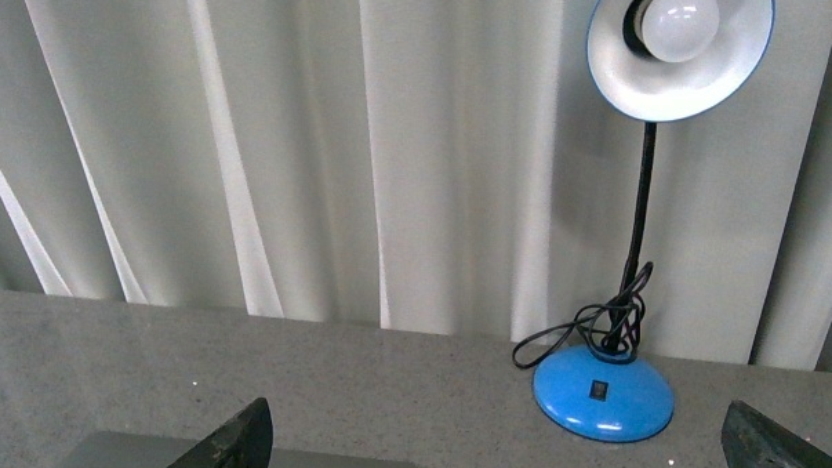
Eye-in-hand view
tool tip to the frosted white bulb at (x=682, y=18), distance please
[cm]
roughly 35.8 centimeters
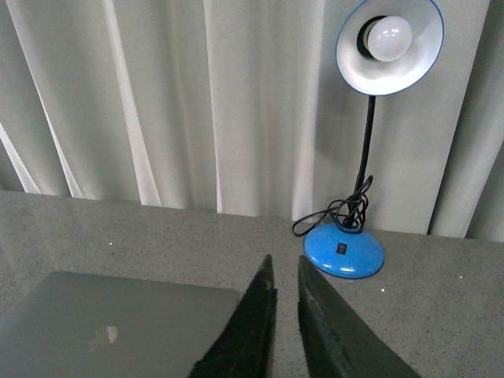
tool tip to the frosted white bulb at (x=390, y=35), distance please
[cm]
roughly 35.7 centimeters
